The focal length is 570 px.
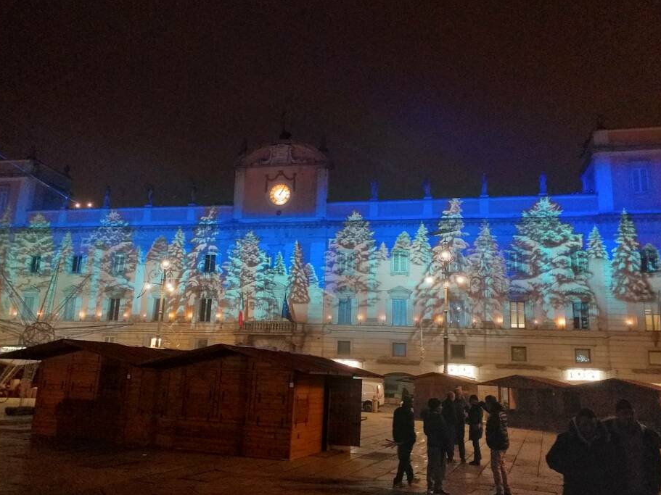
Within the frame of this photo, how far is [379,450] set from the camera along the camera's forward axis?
60.0 ft

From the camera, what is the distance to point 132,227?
4761cm

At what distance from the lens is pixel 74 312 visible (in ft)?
156

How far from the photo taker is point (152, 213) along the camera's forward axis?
1896 inches

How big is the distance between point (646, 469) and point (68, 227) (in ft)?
164

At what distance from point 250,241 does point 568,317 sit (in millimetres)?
23370

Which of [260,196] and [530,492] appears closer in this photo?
[530,492]

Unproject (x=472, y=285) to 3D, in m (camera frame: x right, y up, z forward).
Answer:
(9.92, -2.68, 40.29)

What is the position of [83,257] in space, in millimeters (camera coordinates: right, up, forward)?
(-21156, -867, 48389)

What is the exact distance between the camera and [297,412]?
15.9 meters

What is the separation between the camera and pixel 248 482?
1196cm

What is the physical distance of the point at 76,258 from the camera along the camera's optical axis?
160 feet

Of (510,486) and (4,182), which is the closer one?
(510,486)

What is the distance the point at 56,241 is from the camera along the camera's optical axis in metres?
49.3

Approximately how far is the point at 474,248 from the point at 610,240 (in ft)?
29.0

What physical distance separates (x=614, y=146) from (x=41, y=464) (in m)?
39.8

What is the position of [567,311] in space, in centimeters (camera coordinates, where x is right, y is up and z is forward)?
(1606, -432, 3929)

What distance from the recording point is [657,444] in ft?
22.9

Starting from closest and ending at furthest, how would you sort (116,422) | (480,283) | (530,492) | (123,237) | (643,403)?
1. (530,492)
2. (116,422)
3. (643,403)
4. (480,283)
5. (123,237)

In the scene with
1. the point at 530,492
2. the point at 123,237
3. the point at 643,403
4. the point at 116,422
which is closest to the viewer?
the point at 530,492

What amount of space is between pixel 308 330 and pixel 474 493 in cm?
3077

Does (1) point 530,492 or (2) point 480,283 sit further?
(2) point 480,283

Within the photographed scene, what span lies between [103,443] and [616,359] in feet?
107
